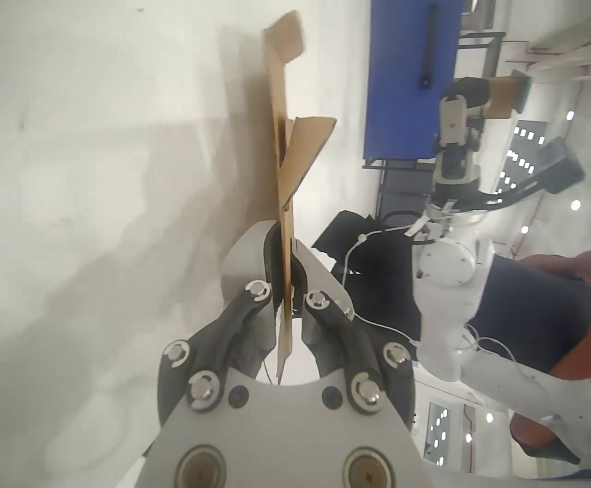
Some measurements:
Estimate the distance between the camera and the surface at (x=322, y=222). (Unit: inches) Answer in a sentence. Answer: The surface at (x=322, y=222) appears at a camera distance of 13.9 inches.
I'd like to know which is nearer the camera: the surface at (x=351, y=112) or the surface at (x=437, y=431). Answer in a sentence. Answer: Between the surface at (x=437, y=431) and the surface at (x=351, y=112), the nearer to the camera turns out to be the surface at (x=351, y=112).
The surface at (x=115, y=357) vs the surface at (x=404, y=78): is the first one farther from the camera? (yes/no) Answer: No.
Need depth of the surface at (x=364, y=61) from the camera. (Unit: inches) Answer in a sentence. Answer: Relative to the camera, the surface at (x=364, y=61) sits at a depth of 14.9 inches.
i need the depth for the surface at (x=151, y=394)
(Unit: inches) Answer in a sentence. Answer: The surface at (x=151, y=394) sits 5.3 inches from the camera.
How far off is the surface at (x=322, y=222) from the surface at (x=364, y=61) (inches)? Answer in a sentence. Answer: Taking depth into account, the surface at (x=364, y=61) and the surface at (x=322, y=222) are 11.9 inches apart.
